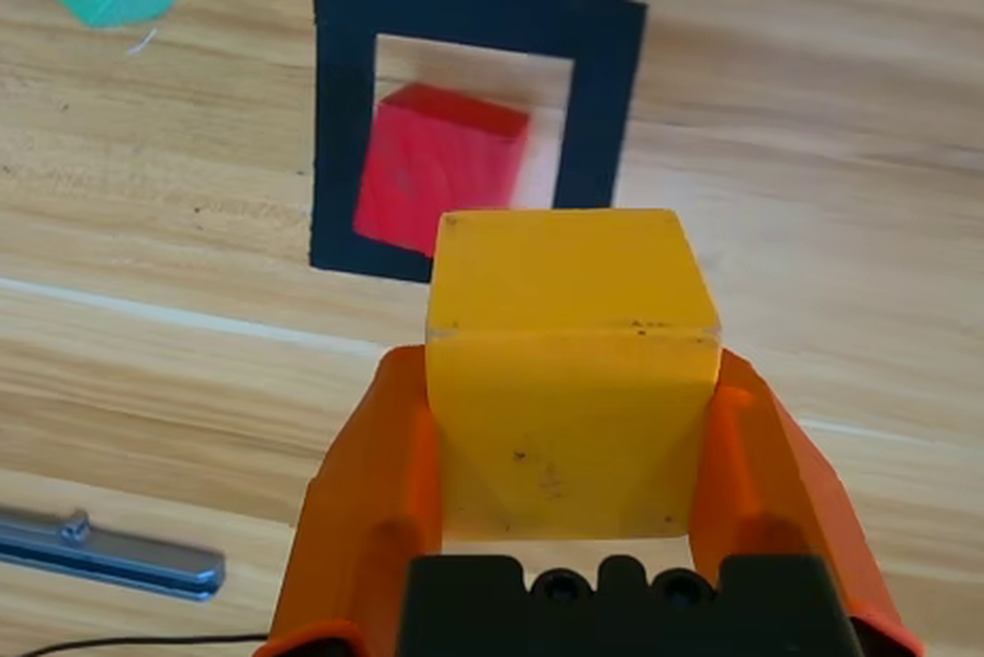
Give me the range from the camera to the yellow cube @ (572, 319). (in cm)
About 11.8 cm from the camera.

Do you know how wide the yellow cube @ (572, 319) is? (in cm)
Probably around 4.1 cm.

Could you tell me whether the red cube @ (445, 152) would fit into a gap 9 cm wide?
yes

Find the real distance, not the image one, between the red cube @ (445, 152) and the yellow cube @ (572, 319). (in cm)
I get 12.6 cm.

